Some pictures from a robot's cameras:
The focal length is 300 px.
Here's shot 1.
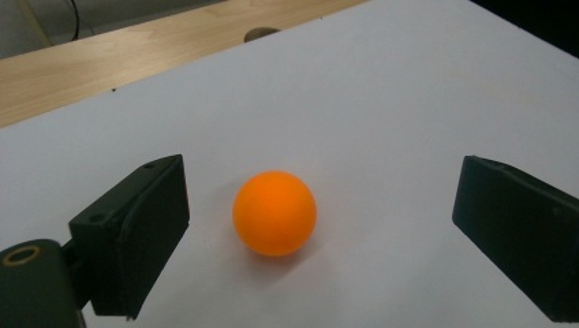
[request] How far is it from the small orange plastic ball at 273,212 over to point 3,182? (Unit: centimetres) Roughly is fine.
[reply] 15 cm
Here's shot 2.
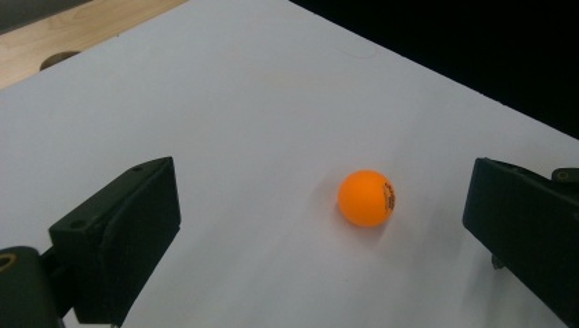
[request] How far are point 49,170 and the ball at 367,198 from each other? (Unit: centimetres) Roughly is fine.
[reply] 22 cm
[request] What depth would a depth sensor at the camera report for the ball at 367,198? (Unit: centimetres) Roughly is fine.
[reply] 20 cm
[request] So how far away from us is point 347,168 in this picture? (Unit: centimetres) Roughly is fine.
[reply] 25 cm
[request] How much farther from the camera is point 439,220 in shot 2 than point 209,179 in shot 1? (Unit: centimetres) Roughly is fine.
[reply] 6 cm
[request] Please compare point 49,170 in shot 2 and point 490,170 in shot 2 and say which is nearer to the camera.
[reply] point 490,170 in shot 2
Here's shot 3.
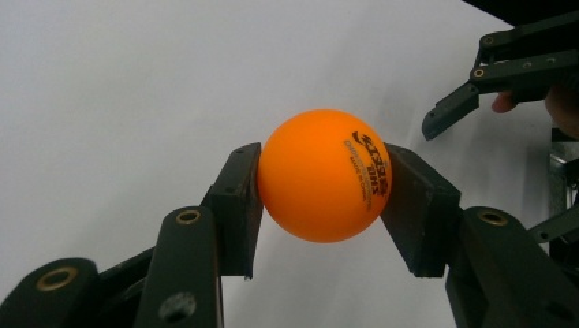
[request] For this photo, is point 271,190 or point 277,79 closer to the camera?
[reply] point 271,190
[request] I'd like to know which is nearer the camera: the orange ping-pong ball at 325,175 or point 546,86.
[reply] the orange ping-pong ball at 325,175
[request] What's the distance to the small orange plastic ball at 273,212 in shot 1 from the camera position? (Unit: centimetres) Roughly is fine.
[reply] 13 cm
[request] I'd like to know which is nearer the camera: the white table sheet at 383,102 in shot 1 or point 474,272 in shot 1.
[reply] point 474,272 in shot 1
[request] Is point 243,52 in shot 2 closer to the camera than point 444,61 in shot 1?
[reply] no
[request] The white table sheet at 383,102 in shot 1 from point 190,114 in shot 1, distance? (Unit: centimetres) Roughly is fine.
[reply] 14 cm
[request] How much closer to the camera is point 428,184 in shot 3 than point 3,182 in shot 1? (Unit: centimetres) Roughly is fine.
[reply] 8 cm
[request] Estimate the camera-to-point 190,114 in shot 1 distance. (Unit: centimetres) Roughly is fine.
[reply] 20 cm
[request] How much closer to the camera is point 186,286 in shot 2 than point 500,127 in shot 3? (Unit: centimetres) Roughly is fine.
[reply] 7 cm
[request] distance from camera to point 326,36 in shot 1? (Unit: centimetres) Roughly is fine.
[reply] 27 cm
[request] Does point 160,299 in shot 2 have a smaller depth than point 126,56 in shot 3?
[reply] yes
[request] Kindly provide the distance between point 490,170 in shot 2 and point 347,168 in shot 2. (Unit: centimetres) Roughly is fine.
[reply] 16 cm
